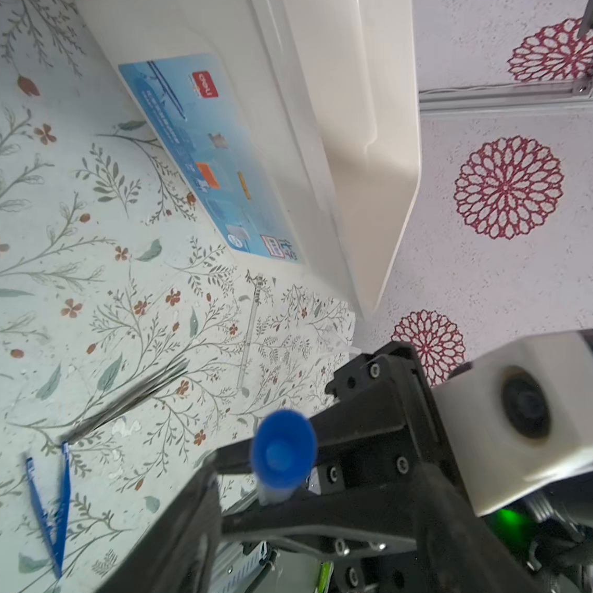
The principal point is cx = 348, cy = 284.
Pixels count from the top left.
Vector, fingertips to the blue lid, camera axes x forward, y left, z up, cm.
(-1.2, 0.8, 1.5)

